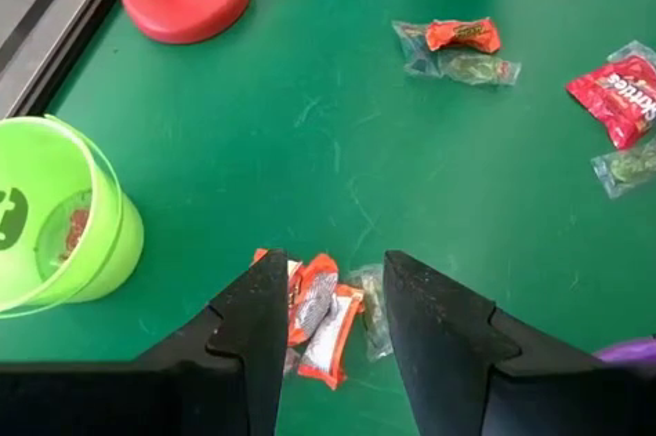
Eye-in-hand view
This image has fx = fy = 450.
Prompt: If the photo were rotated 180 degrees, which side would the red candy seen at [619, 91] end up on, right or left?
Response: left

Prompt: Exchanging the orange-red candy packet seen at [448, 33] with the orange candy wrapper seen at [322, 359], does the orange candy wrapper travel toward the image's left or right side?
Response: right

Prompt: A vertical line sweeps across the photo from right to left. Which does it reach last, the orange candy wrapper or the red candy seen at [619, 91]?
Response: the orange candy wrapper

